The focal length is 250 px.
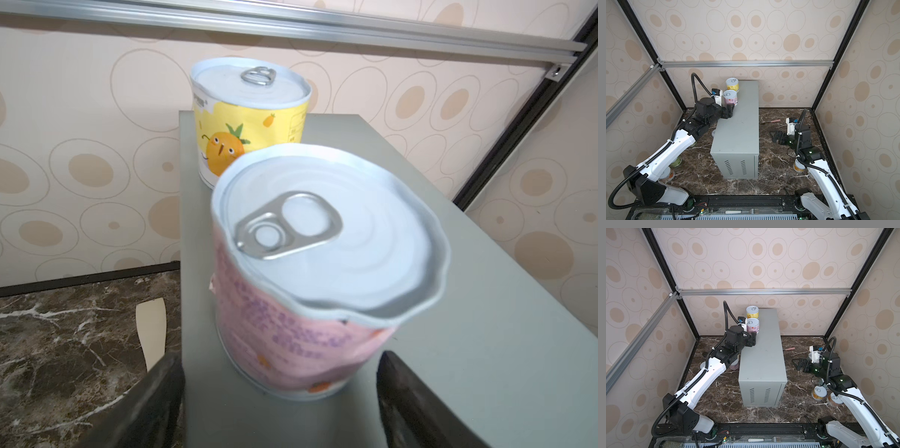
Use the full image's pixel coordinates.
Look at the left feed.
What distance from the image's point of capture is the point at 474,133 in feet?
2.046

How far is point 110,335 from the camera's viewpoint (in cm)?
40.4

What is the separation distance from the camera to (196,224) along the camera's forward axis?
14.8 centimetres

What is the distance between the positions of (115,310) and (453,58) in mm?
743

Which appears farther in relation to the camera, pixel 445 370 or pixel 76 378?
pixel 76 378

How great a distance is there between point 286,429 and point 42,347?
51.1 cm

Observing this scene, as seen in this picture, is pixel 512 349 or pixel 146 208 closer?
pixel 512 349

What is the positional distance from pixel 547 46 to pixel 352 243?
65.8cm

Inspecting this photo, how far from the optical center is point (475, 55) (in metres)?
0.481

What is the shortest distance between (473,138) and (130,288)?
0.823 meters

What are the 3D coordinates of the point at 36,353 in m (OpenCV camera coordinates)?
(-0.420, 0.193, 0.364)

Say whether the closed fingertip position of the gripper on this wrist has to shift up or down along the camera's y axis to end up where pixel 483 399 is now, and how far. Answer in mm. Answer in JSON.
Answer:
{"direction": "down", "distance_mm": 19}

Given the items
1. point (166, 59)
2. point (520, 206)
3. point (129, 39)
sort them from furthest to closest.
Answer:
1. point (520, 206)
2. point (166, 59)
3. point (129, 39)

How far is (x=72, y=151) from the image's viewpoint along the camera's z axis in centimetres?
34.2

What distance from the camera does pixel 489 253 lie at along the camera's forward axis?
0.598 ft

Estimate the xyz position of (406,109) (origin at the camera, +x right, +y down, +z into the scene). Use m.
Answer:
(0.205, -0.209, 0.510)

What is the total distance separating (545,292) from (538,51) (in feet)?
1.751

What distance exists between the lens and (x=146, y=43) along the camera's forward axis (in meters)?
0.298

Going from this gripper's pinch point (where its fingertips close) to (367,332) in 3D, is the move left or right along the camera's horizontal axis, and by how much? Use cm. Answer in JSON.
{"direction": "right", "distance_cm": 2.5}

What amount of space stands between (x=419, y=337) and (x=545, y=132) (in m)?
0.722

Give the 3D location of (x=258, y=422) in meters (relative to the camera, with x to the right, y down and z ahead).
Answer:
(-0.016, 0.068, 0.091)

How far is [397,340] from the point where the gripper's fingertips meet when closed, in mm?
64

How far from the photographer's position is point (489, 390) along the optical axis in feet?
0.386

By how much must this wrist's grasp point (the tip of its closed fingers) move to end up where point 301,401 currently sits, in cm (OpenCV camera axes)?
(1.0, 1.3, 0.4)

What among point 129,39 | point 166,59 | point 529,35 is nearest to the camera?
point 129,39

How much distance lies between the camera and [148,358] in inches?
15.47

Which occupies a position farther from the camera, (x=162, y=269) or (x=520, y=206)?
(x=520, y=206)
